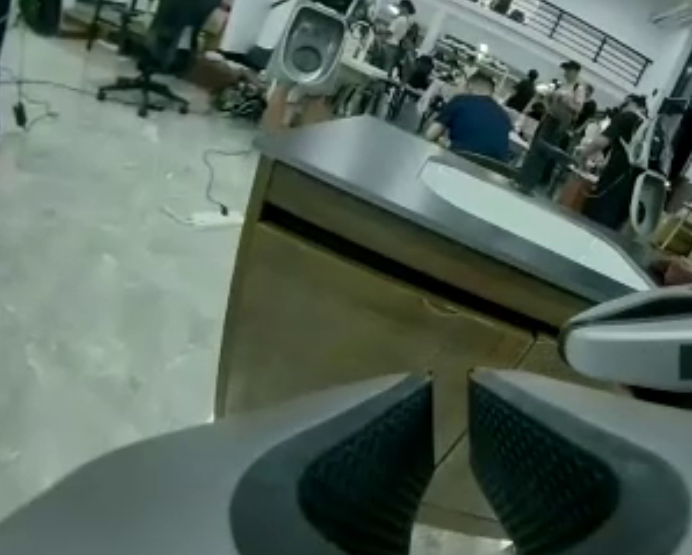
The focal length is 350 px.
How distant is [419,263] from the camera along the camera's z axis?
396mm

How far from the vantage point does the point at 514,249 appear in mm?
380

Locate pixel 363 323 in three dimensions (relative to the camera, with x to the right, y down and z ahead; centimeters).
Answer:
(2.1, 6.0, 46.3)

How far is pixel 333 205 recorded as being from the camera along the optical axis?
1.294 feet

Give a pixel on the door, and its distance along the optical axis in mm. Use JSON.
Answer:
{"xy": [335, 319], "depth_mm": 472}

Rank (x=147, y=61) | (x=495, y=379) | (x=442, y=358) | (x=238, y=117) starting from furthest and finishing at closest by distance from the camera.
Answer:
(x=238, y=117) → (x=147, y=61) → (x=442, y=358) → (x=495, y=379)

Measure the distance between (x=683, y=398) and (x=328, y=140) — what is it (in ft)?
1.62

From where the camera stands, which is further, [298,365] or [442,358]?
[298,365]

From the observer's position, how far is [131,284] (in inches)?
45.76

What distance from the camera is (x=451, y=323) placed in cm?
42.7

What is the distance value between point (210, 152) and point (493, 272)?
2165 millimetres

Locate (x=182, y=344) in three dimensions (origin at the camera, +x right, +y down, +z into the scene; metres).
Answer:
(-0.481, 0.205, 1.060)

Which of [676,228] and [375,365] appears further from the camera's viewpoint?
[676,228]

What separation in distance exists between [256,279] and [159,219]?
1215mm

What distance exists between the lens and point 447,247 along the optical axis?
0.38 metres

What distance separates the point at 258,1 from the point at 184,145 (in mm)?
2055

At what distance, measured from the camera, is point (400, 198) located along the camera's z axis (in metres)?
0.39

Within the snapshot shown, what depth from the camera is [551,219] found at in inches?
24.22
